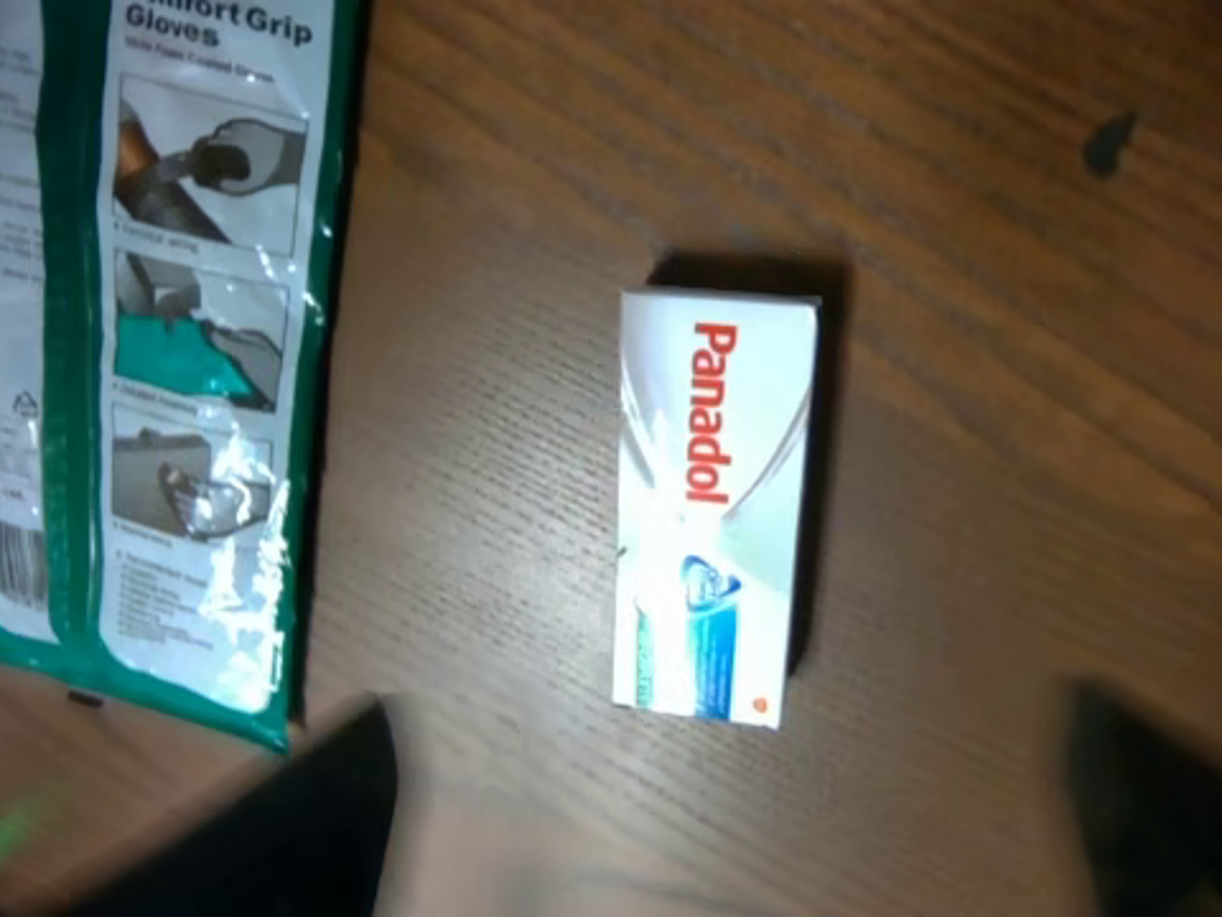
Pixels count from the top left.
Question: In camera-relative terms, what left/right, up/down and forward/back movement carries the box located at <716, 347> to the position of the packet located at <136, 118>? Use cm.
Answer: Left: 16.0 cm; up: 6.6 cm; forward: 1.7 cm

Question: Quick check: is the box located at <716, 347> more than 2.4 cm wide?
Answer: Yes

